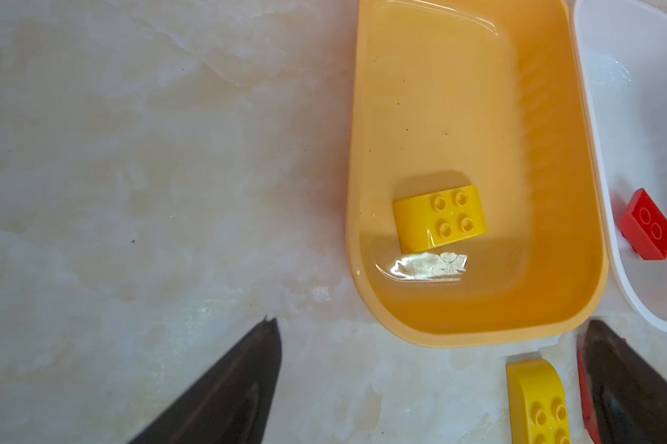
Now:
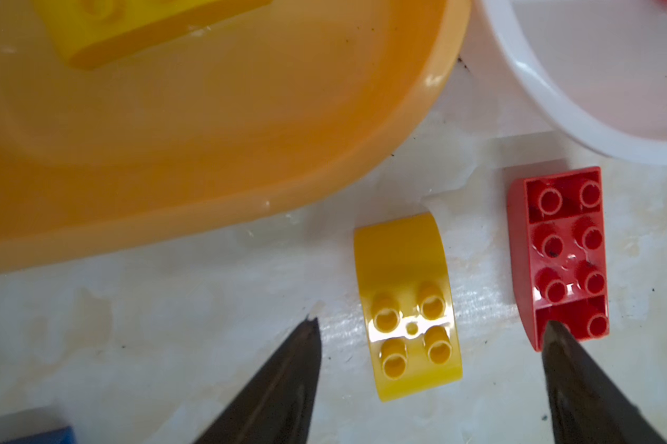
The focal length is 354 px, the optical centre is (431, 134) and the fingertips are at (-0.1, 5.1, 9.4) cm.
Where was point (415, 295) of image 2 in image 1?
[551, 405]
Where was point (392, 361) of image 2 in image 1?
out of view
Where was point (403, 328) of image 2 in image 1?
[548, 424]
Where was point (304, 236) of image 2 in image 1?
[482, 367]
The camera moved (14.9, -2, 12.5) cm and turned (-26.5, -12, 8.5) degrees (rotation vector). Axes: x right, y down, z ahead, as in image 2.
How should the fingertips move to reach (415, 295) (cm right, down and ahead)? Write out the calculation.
Match in image 1: (551, 405)
Lens distortion: small
Without the rotation = (551, 405) rotated by (26.5, 12, -8.5) degrees = (633, 194)
Shift in x = 633 - 415 = 218 px
Pixels from centre = 633 - 431 = 202 px
Depth = (focal length × move right - pixels from centre × move ahead) / shift = (354 × 14.9 - 202 × 12.5) / 218 = (5274.6 - 2525) / 218 = 2749.6 / 218 = 12.6 cm
Right of the camera ≈ -0.6 cm
Down from the camera ≈ 5.4 cm
From the fingertips = (right, down, depth) - fingertips = (-0.6, 5.4, 12.6) - (-0.1, 5.1, 9.4) = (-0.5, 0.3, 3.2) cm
Would the fingertips close on that exact spot? no
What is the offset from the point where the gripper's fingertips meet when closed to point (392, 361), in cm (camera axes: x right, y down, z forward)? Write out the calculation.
Match in image 1: out of view, so can't triangulate
Depth ≈ 12.6 cm
Right of the camera ≈ -1.4 cm
Down from the camera ≈ 7.5 cm
From the fingertips = (right, down, depth) - fingertips = (-1.4, 7.5, 12.6) - (-0.1, 5.1, 9.4) = (-1.3, 2.4, 3.2) cm
Would the fingertips close on that exact spot? no
